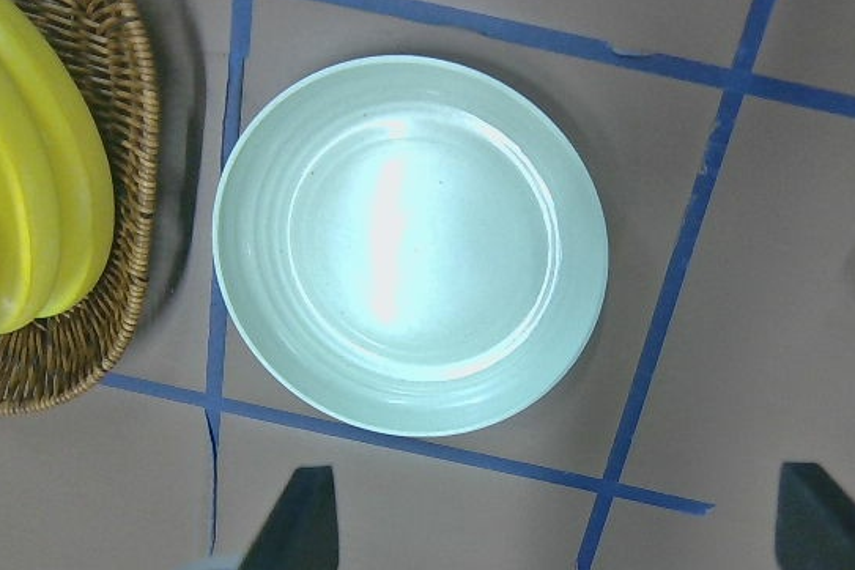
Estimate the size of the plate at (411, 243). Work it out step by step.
Actual span ~ 19.7 cm
Edges: (213, 245), (607, 245)
Span in the image = 607 - 213 = 394 px
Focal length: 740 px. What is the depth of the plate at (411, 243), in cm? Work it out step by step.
Depth = focal length * actual span / span in the image = 740 * 19.7 / 394 = 37.0 cm
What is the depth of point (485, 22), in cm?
34.7
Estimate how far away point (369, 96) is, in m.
0.35
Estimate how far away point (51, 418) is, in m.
0.45
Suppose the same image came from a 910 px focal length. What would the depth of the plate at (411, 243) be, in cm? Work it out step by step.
Depth = focal length * actual span / span in the image = 910 * 19.7 / 394 = 45.5 cm
